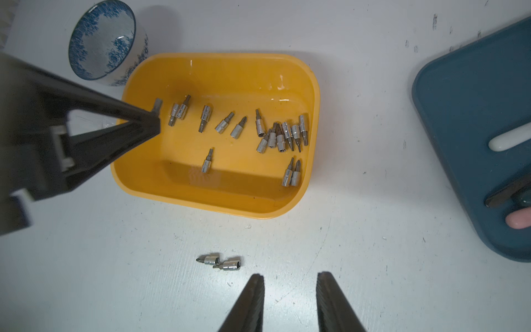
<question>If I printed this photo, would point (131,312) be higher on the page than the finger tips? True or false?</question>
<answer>false</answer>
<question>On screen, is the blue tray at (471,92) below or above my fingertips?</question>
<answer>above</answer>
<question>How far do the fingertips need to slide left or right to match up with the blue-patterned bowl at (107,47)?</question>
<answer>left 27.7 cm</answer>
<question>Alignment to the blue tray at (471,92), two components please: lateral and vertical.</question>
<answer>right 23.0 cm, up 6.7 cm</answer>
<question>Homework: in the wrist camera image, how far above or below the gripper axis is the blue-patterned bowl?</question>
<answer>up 12.0 cm</answer>
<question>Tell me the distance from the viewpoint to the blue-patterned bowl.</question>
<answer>30.4 cm</answer>
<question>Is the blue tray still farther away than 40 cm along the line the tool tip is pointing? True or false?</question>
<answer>false</answer>
